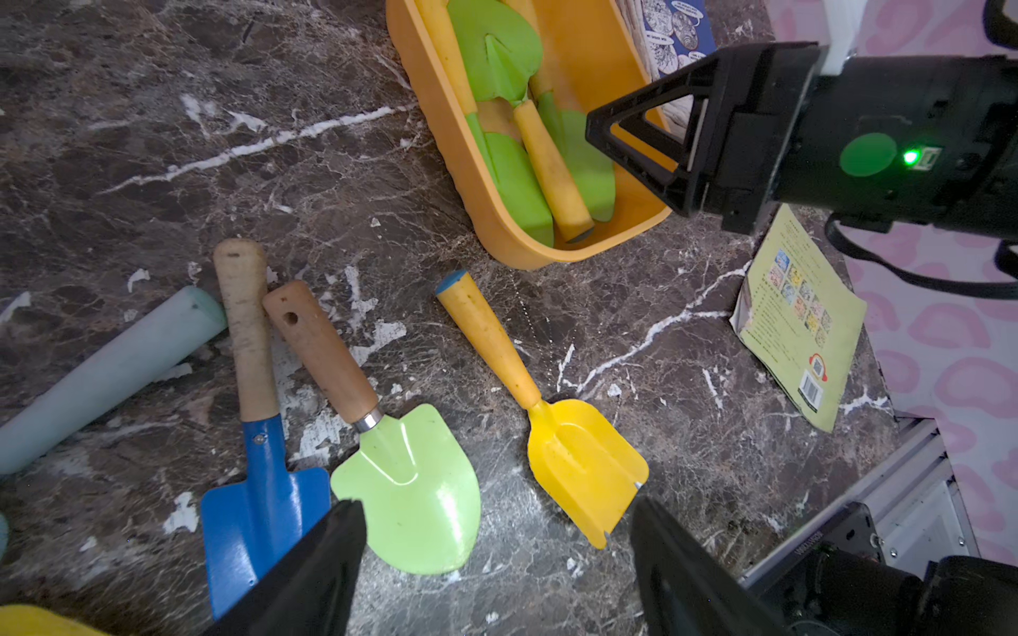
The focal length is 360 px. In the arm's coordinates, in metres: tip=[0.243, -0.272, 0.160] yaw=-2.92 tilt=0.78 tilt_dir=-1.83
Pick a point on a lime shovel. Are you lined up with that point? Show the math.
Lime shovel: pixel (406, 483)
Going straight down, the gripper lands at: (403, 449)
Error right in the image ≈ 0.004 m
Error up in the image ≈ -0.020 m
Image right, in the arm's axes = (cos(yaw), sin(yaw)) = (cos(-2.92), sin(-2.92)) = (-0.976, -0.220)
Image up, in the arm's axes = (-sin(yaw), cos(yaw)) = (0.220, -0.976)
Move = error right · image right + error up · image up = 0.004 · (-0.976, -0.220) + (-0.020) · (0.220, -0.976) = (-0.008, 0.019) m
New position = tip + move = (0.243, -0.272) + (-0.008, 0.019) = (0.235, -0.253) m
Distance to move = √((-0.008)² + 0.019²) = 0.021 m
Lined up (within 0.02 m)? 0.021 ≥ 0.02, so no
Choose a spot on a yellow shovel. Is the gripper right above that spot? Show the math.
Yellow shovel: pixel (512, 369)
Going straight down, the gripper lands at: (403, 449)
Error right in the image ≈ 0.069 m
Error up in the image ≈ 0.046 m
Image right, in the arm's axes = (cos(yaw), sin(yaw)) = (cos(-2.92), sin(-2.92)) = (-0.976, -0.220)
Image up, in the arm's axes = (-sin(yaw), cos(yaw)) = (0.220, -0.976)
Move = error right · image right + error up · image up = 0.069 · (-0.976, -0.220) + 0.046 · (0.220, -0.976) = (-0.057, -0.060) m
New position = tip + move = (0.243, -0.272) + (-0.057, -0.060) = (0.186, -0.332) m
Distance to move = √((-0.057)² + (-0.060)²) = 0.083 m
Lined up (within 0.02 m)? 0.083 ≥ 0.02, so no
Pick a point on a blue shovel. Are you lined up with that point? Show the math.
Blue shovel: pixel (258, 496)
Going straight down, the gripper lands at: (403, 449)
Error right in the image ≈ -0.076 m
Error up in the image ≈ -0.019 m
Image right, in the arm's axes = (cos(yaw), sin(yaw)) = (cos(-2.92), sin(-2.92)) = (-0.976, -0.220)
Image up, in the arm's axes = (-sin(yaw), cos(yaw)) = (0.220, -0.976)
Move = error right · image right + error up · image up = -0.076 · (-0.976, -0.220) + (-0.019) · (0.220, -0.976) = (0.070, 0.035) m
New position = tip + move = (0.243, -0.272) + (0.070, 0.035) = (0.313, -0.237) m
Distance to move = √(0.070² + 0.035²) = 0.078 m
Lined up (within 0.02 m)? 0.078 ≥ 0.02, so no
